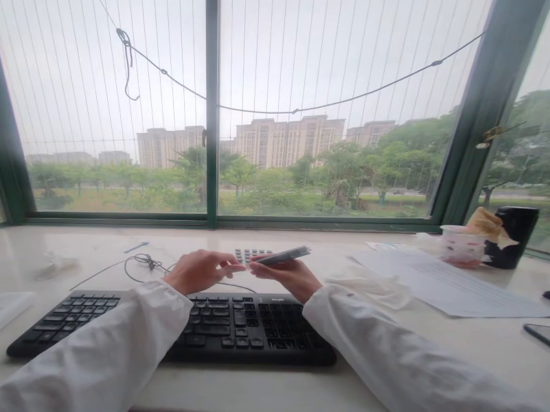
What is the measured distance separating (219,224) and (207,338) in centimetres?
68.3

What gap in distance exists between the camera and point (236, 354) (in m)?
0.26

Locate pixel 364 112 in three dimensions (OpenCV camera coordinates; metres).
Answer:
(1.953, -2.868, 5.883)

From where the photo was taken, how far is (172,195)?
5.79m

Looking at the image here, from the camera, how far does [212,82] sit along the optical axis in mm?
754

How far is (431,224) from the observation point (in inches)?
42.83

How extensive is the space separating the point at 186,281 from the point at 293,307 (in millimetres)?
195

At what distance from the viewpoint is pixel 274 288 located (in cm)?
44.1

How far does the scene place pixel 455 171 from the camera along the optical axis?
104.3 centimetres

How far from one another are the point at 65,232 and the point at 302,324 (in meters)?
0.96

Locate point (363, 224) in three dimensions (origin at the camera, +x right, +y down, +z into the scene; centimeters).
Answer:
(35.6, 11.0, 103.7)

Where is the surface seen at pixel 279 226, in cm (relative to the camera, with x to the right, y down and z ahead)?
(1.1, 12.0, 95.1)

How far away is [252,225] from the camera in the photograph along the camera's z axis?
923 millimetres

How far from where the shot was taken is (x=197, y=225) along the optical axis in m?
0.90

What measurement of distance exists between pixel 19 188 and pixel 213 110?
104.3 centimetres

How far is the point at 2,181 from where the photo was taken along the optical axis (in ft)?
2.27

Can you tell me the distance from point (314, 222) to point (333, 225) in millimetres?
89

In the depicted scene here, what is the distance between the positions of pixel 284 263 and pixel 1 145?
1.28 meters
